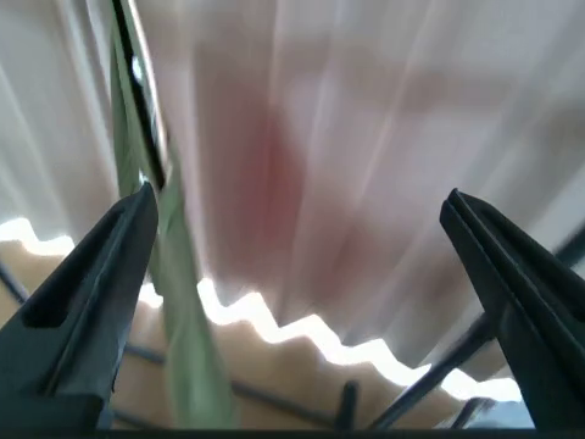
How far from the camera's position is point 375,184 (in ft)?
2.266

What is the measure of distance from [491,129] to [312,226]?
361 millimetres

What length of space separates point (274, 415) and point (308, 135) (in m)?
0.692

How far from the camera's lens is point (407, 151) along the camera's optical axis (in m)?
0.627

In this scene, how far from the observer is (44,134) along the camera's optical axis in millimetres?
734

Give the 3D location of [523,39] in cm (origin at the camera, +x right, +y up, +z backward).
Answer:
(27.3, 21.3, -47.7)

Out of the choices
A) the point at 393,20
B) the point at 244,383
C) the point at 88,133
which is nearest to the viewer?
the point at 393,20

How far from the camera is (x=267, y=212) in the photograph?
79.1 centimetres

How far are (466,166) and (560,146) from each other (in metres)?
0.123

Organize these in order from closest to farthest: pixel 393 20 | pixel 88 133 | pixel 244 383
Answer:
pixel 393 20 < pixel 88 133 < pixel 244 383

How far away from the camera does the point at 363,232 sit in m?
0.785

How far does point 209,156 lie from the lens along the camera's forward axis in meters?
0.705

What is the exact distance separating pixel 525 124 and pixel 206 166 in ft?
1.676

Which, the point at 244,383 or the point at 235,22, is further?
the point at 244,383

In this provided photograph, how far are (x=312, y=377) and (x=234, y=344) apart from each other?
0.720ft

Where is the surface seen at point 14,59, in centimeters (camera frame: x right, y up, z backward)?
(-45.0, 25.9, -61.2)

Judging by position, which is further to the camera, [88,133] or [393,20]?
[88,133]

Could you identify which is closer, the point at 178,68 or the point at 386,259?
the point at 178,68

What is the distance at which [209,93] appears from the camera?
60.4 cm

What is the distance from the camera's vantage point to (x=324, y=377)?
102.4cm

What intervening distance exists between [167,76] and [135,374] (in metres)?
0.736

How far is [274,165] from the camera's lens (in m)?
0.695

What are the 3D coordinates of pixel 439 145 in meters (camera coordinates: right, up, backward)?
(0.222, 0.112, -0.609)
